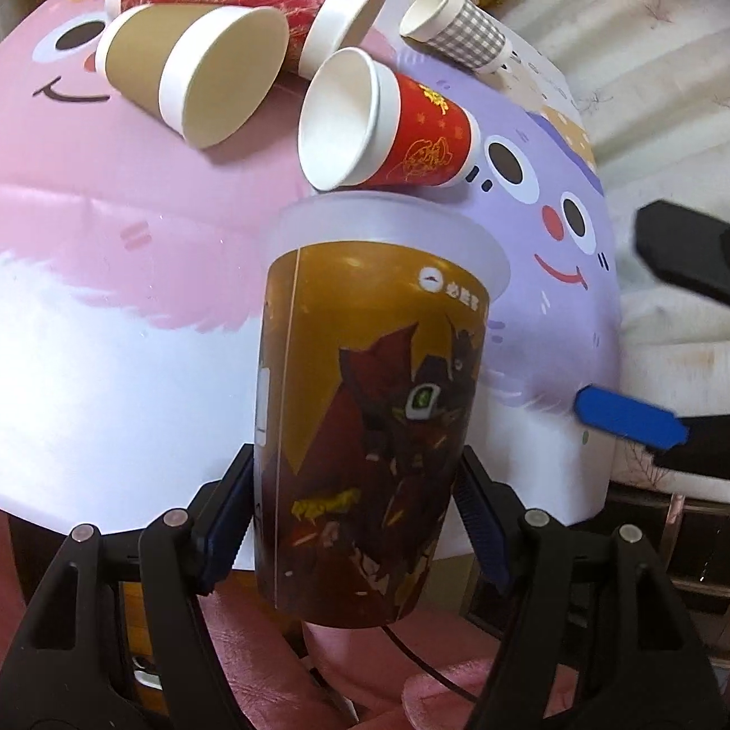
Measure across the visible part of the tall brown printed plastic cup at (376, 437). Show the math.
Physical span: about 5.7 cm
Edge pixels: (257, 421), (461, 449)
Span in pixels = sqrt((461 - 257)^2 + (449 - 421)^2) = 206 px
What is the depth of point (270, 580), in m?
0.088
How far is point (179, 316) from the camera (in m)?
0.134
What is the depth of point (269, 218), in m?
0.154
